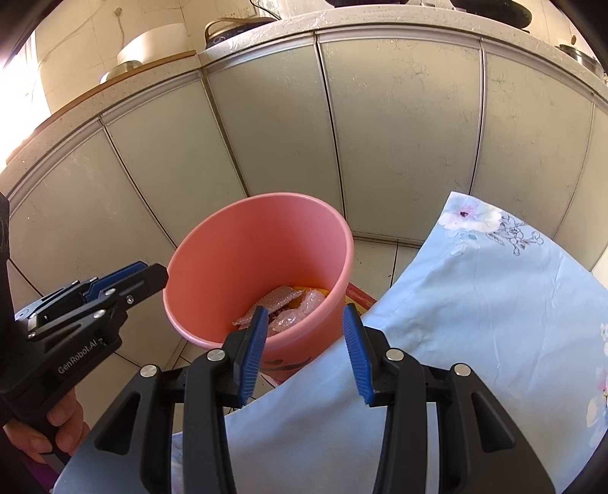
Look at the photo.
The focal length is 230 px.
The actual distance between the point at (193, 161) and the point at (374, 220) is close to 24 inches.
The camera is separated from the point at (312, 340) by 9 inches.
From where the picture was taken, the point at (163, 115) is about 18 inches away.
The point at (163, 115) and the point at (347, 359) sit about 27 inches from each other.
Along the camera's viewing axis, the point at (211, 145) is 26 inches out.
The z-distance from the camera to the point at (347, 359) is 6 inches.
